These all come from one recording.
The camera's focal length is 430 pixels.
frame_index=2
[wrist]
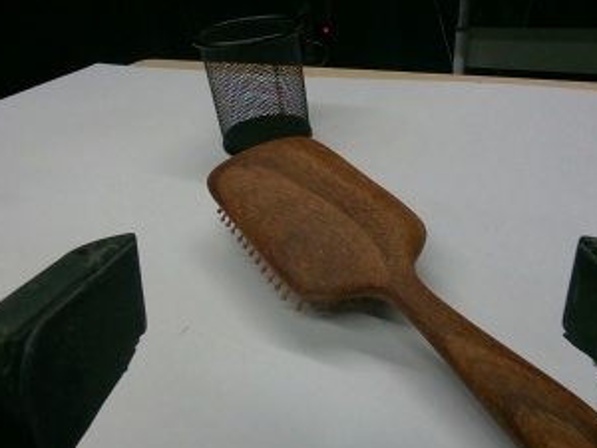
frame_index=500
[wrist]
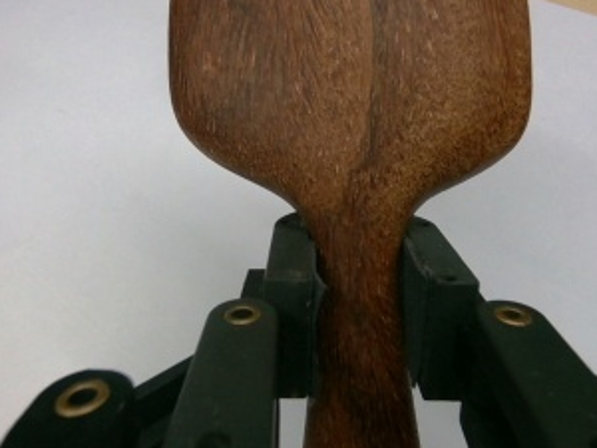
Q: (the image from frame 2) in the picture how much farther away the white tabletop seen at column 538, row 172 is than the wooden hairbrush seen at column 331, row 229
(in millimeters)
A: Depth difference is 88 mm.
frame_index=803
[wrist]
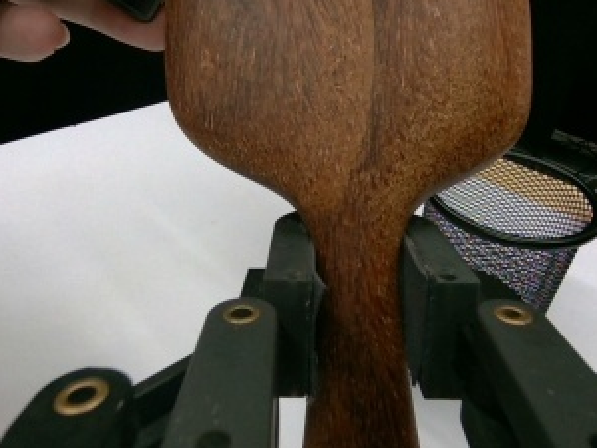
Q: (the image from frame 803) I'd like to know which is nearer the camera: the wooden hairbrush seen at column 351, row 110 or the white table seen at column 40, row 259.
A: Going with the wooden hairbrush.
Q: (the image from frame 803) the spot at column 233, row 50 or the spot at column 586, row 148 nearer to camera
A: I'd say the spot at column 233, row 50.
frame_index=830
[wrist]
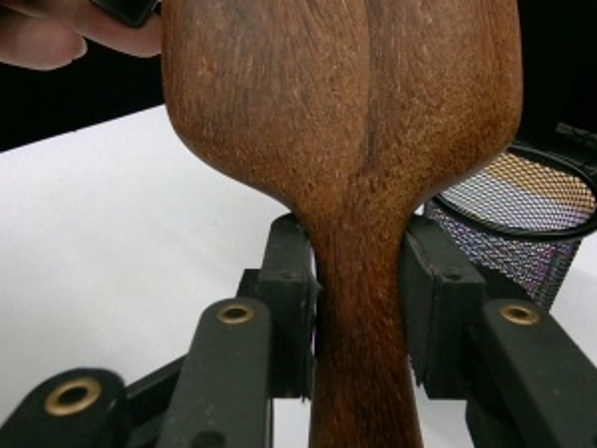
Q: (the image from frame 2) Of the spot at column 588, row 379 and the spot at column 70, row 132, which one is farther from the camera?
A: the spot at column 70, row 132
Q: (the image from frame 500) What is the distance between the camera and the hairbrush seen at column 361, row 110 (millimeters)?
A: The depth is 73 mm.
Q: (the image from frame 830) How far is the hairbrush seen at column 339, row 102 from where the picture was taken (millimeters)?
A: It's 80 mm away.
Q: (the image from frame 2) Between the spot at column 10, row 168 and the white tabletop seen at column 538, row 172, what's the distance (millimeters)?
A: 461 mm or so.
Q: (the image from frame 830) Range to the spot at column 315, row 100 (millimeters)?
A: Close to 80 mm.
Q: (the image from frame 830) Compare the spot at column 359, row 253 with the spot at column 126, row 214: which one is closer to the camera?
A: Going with the spot at column 359, row 253.
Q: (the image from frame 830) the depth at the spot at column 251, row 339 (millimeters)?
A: Close to 61 mm.
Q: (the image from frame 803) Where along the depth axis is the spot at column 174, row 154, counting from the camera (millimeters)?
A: It's 441 mm away.
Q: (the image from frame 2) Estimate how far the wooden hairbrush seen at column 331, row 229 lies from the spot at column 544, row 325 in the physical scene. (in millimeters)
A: It comes to 110 mm.
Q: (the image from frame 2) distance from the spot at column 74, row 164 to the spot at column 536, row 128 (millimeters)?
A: My estimate is 412 mm.
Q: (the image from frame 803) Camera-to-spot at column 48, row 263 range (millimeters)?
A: It's about 312 mm away.
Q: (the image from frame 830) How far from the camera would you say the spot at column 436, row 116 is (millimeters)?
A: Its depth is about 78 mm.
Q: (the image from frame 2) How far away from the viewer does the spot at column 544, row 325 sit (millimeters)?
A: About 199 mm.
